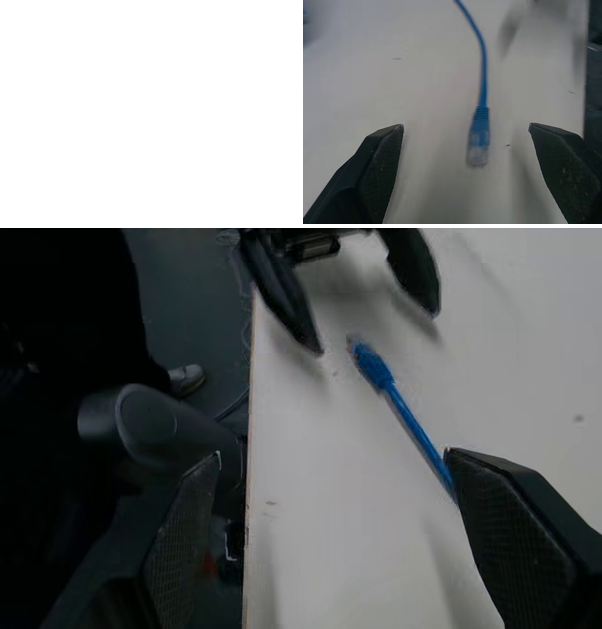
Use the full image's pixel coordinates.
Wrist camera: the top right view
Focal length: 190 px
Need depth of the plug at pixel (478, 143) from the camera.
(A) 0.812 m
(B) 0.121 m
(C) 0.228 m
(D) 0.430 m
B
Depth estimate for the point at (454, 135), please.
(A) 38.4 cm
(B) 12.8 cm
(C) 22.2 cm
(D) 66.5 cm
B
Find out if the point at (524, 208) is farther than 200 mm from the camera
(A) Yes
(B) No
B
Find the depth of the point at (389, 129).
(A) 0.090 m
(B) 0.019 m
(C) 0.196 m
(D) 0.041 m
A
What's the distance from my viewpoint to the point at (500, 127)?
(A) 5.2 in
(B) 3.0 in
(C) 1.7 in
A
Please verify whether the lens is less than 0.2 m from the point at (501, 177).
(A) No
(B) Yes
B
